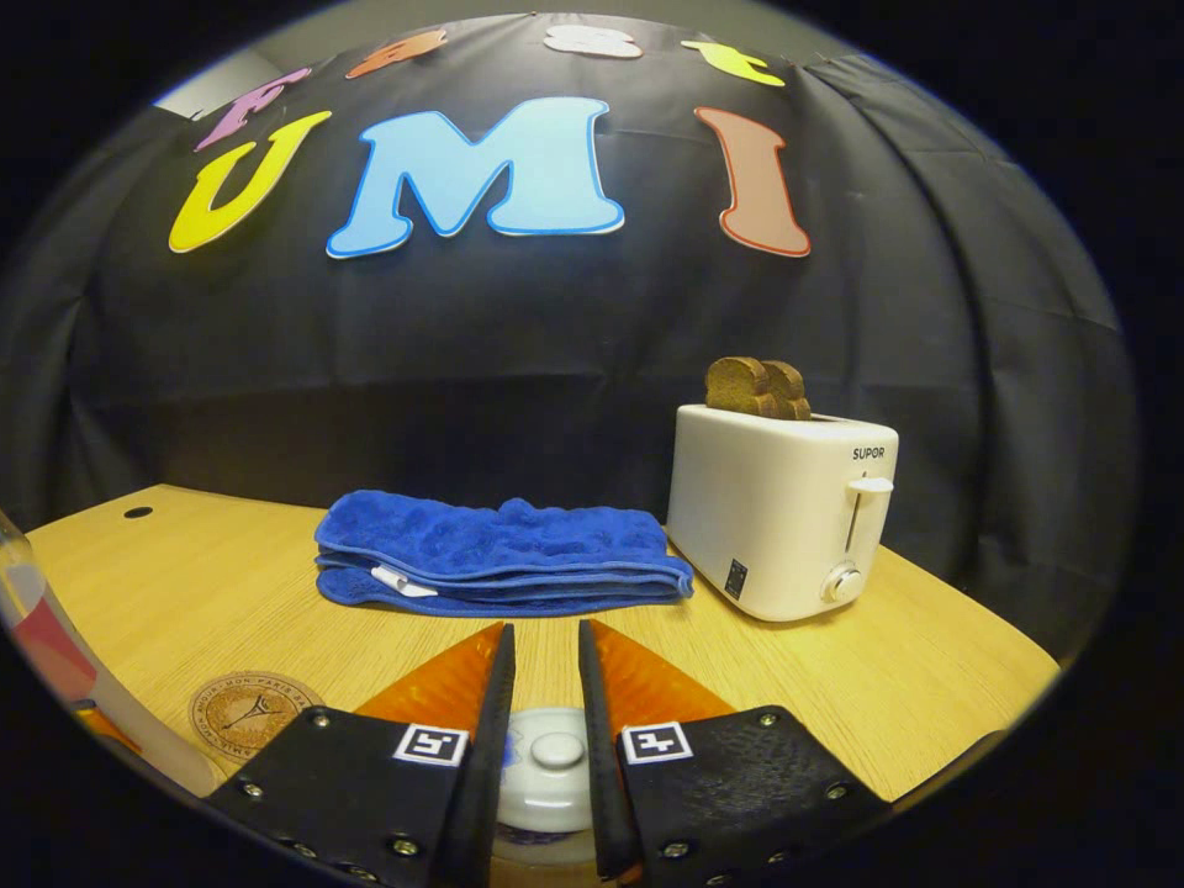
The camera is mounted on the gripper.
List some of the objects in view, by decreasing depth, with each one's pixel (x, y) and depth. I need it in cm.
brown bread slice: [738, 384]; 30.4 cm
blue towel: [516, 559]; 29.6 cm
brown bread slice: [786, 382]; 28.1 cm
white toaster: [786, 518]; 21.2 cm

